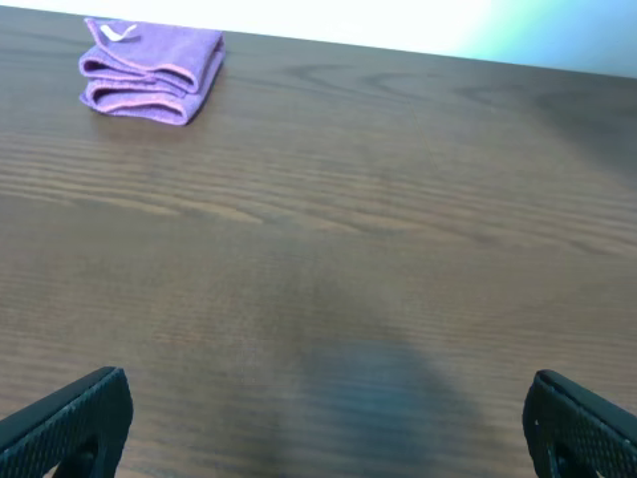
Input: Can you tell how much farther the camera is from the purple cloth @ (157,69) than from the spot at pixel (344,347)? A rough figure will do.
Output: 13 centimetres
Input: Of the spot at pixel (300,173) and the spot at pixel (101,410), which is a longer way from the camera?
Output: the spot at pixel (300,173)
Input: How far away does the spot at pixel (344,316) sit from the point where this was shot? A rough figure will do.
Output: 27 centimetres
Input: Need depth of the spot at pixel (12,142) from the camera. A rough figure will do.
Output: 36 centimetres
